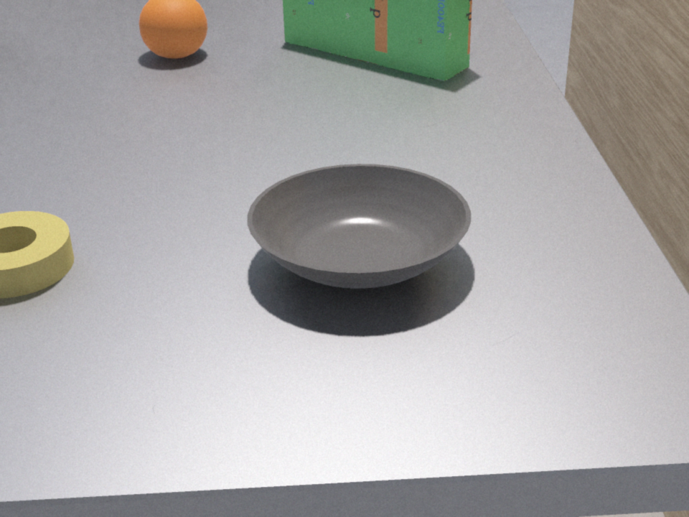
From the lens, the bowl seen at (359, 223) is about 25.3 in away.
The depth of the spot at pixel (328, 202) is 25.5 in.
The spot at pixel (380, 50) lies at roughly 34.7 in from the camera.
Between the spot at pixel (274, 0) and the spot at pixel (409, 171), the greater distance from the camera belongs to the spot at pixel (274, 0).
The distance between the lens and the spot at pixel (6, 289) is 22.9 in.
